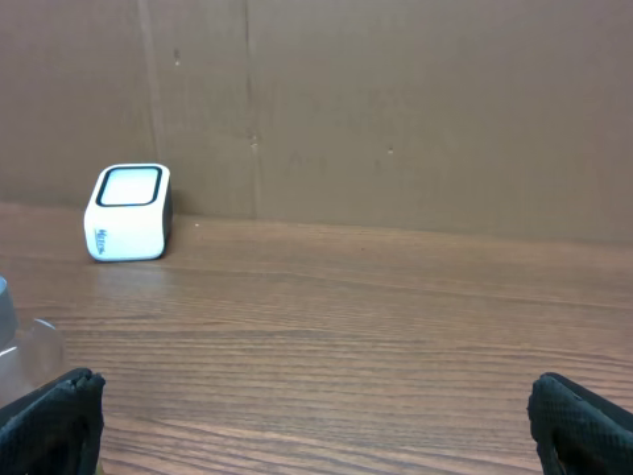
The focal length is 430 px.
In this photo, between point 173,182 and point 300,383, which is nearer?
point 300,383

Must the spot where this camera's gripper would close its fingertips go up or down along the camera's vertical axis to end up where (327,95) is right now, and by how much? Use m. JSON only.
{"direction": "up", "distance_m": 0.222}

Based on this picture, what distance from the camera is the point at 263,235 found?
0.602 meters

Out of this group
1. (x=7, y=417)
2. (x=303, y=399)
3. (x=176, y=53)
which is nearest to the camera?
(x=7, y=417)

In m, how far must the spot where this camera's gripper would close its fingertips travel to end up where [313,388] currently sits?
0.262

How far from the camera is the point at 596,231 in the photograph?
1.940ft

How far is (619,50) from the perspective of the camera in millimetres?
494

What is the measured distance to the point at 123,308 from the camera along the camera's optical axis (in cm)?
43.9

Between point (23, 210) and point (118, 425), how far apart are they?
0.509m

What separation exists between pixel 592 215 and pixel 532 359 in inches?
12.41

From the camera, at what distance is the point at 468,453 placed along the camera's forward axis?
0.290 meters

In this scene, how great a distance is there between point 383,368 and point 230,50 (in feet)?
1.437

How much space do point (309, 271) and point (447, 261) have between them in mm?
178

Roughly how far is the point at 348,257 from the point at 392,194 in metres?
0.129

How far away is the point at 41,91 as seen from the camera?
61.8 centimetres

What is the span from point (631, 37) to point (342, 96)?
0.347 meters

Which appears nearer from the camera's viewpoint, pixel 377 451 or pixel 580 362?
pixel 377 451

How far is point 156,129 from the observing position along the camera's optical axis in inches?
24.32

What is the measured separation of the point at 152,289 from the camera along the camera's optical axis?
1.542ft

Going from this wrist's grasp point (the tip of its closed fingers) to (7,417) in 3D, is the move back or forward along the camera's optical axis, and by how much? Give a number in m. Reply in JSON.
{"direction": "back", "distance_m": 0.026}

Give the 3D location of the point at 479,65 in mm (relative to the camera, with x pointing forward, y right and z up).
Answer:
(523, 202, 213)

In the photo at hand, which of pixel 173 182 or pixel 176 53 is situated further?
pixel 173 182

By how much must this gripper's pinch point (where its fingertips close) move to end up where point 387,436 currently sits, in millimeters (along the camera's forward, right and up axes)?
(207, 48, -106)

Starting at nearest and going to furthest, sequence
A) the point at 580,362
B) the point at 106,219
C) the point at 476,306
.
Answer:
the point at 580,362 → the point at 476,306 → the point at 106,219

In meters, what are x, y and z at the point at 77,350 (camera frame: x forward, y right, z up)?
(0.380, -0.211, -0.100)

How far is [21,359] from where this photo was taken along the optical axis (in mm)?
188

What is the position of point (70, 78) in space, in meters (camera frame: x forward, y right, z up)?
(0.604, -0.345, 0.223)
